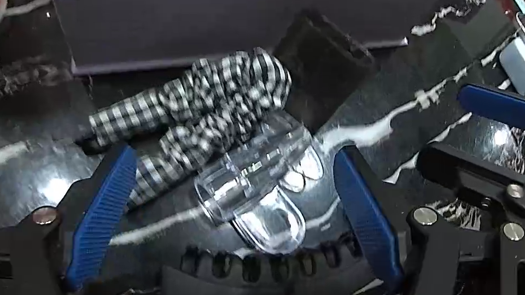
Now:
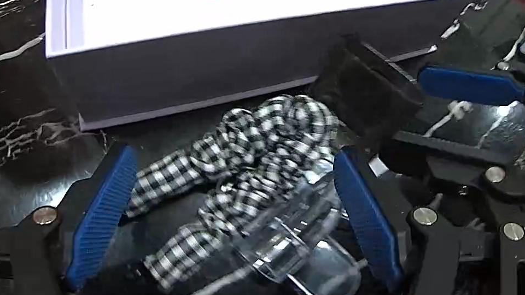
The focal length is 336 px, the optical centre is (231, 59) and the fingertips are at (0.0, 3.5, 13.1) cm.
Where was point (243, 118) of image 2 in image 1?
[208, 67]
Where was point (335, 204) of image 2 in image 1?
[284, 155]
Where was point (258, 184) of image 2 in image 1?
[213, 122]
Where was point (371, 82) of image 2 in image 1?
[326, 46]
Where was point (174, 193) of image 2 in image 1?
[141, 128]
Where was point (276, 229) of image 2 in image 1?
[228, 170]
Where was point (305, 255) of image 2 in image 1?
[251, 196]
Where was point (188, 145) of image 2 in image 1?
[158, 85]
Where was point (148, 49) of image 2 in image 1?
[140, 0]
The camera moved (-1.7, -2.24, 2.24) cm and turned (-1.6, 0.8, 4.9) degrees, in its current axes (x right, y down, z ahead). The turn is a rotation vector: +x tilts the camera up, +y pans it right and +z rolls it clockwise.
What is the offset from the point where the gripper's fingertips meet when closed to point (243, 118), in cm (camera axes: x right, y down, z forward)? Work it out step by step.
In image 1: (208, 67)
Lens distortion: small
With the camera's turn undone = (208, 67) rotated by (1.6, -0.8, -4.9) degrees = (204, 60)
Parallax in y = 60 - 118 = -58 px
Pixels from centre = 60 - 59 = 1 px
Depth = (focal length · move down - pixels from centre · move ahead) / parallax = (336 · (-2.24) - 1 · 2.24) / (-58) = (-752.64 - 2.24) / (-58) = -754.88 / (-58) = 13.0 cm
Right of the camera = (x - centre x) · depth / focal length = (243 - 231) · 13.0 / 336 = 0.5 cm
Down from the camera = (y - centre y) · depth / focal length = (118 - 59) · 13.0 / 336 = 2.3 cm
From the fingertips = (right, down, depth) - fingertips = (0.5, 2.3, 13.0) - (0.0, 3.5, 13.1) = (0.5, -1.2, -0.1) cm
If I closed now, would that point be between the fingertips? maybe
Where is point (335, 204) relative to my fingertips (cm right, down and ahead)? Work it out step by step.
In image 1: (284, 155)
Lens distortion: too large to triangulate
Depth ≈ 11.7 cm
Right of the camera ≈ 4.0 cm
Down from the camera ≈ 5.6 cm
From the fingertips = (right, down, depth) - fingertips = (4.0, 5.6, 11.7) - (0.0, 3.5, 13.1) = (4.0, 2.1, -1.4) cm
If I closed now, would that point be between the fingertips? maybe
